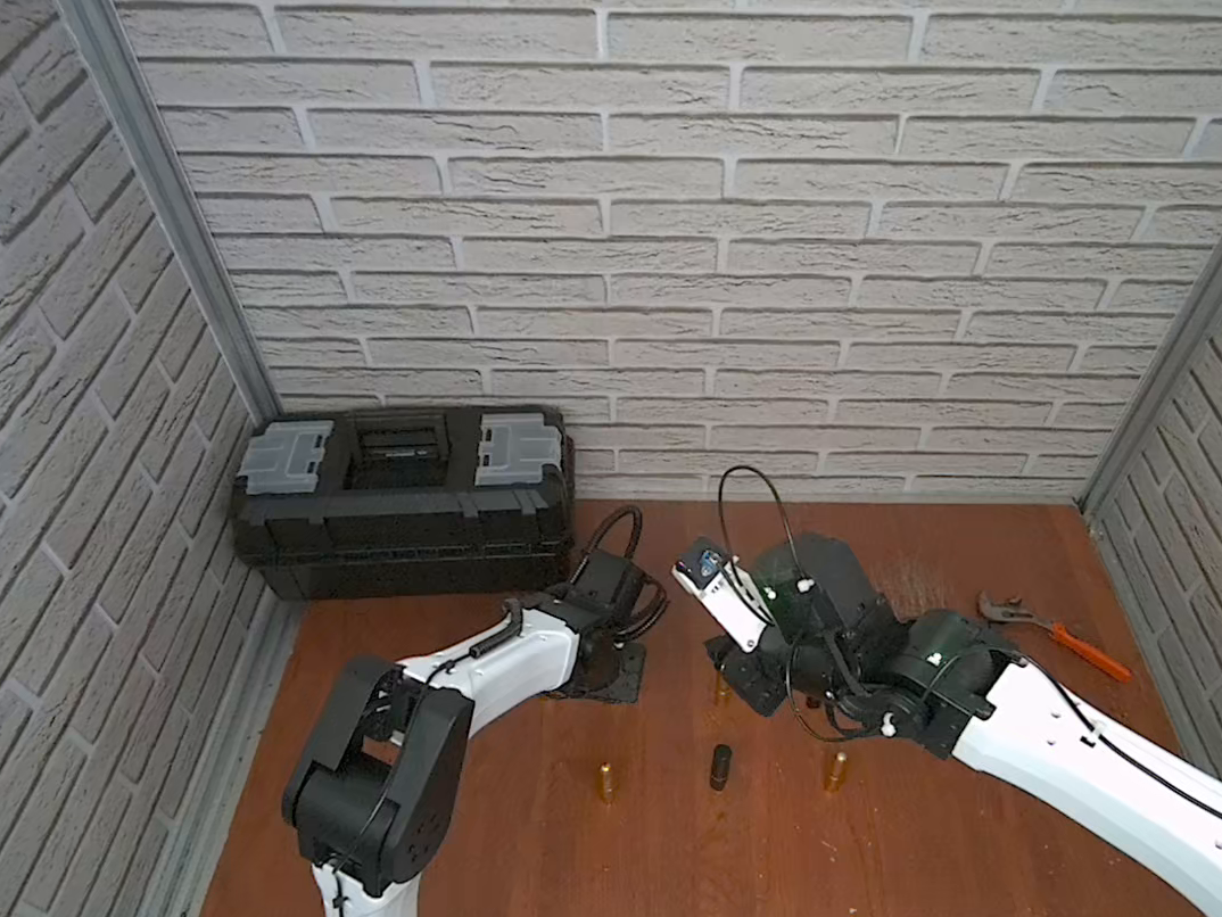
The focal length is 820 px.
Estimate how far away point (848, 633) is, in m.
0.533
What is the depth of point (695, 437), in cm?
119.3
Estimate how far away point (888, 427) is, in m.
1.179
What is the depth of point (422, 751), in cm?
51.8
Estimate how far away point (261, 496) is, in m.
0.985
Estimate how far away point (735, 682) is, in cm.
65.0
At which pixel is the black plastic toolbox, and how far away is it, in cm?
(414, 498), 98.2 cm
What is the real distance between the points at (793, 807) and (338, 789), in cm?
55.1
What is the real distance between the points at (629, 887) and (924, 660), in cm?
50.2
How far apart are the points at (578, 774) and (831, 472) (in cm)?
59.3
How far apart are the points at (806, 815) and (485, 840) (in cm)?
35.8
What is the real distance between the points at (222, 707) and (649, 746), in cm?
54.9
